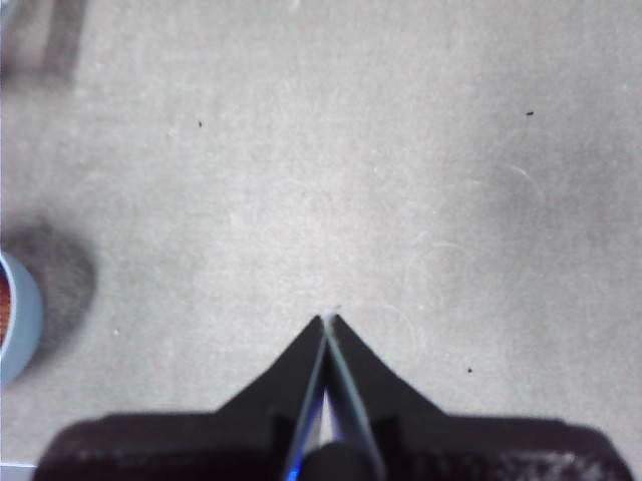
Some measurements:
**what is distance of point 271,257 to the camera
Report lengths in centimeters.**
32.3 cm

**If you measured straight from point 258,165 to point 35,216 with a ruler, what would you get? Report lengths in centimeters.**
18.1 cm

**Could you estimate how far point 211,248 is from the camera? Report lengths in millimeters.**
331 mm

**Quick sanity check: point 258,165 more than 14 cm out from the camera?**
yes

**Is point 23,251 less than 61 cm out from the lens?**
yes

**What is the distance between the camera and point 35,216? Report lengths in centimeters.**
35.6 cm

